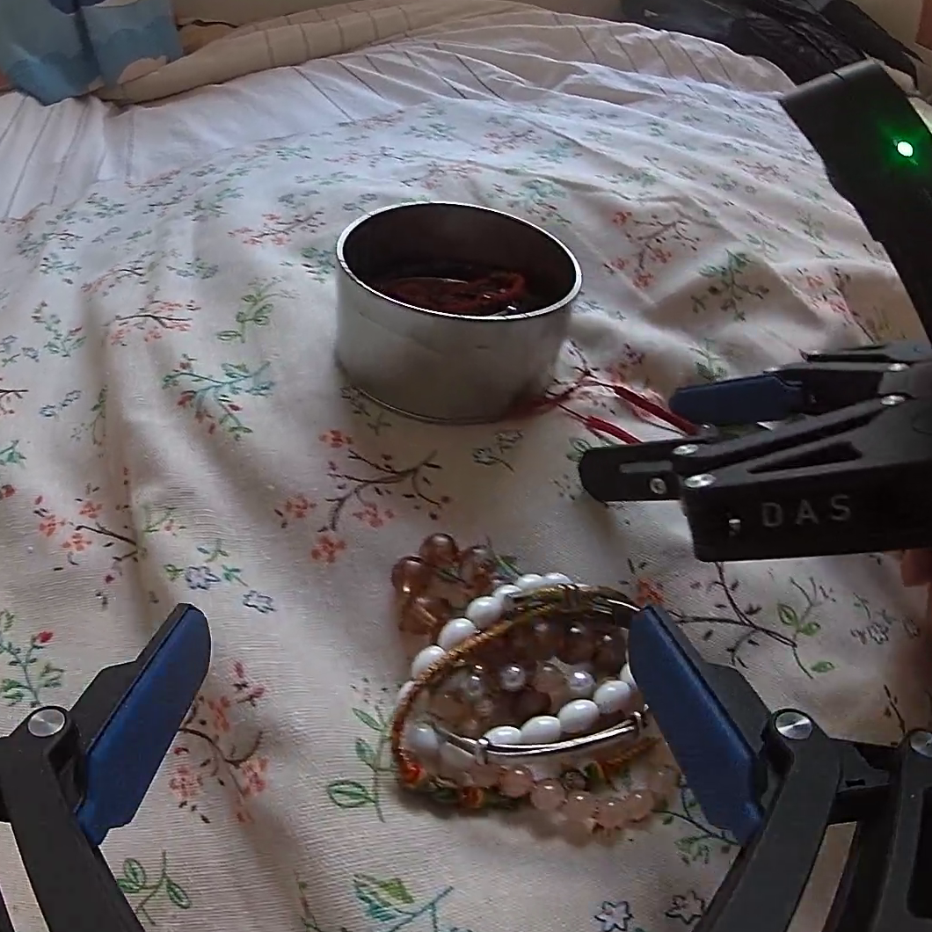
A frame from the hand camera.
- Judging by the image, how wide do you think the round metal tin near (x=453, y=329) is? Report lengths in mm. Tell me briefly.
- Somewhere near 87 millimetres.
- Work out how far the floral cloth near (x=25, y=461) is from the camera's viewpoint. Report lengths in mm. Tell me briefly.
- Roughly 193 millimetres.
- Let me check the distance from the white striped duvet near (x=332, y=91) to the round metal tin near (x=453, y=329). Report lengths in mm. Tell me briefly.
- About 538 millimetres, straight-line.
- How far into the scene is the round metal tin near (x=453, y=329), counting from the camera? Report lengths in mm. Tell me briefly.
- It's 175 millimetres away.
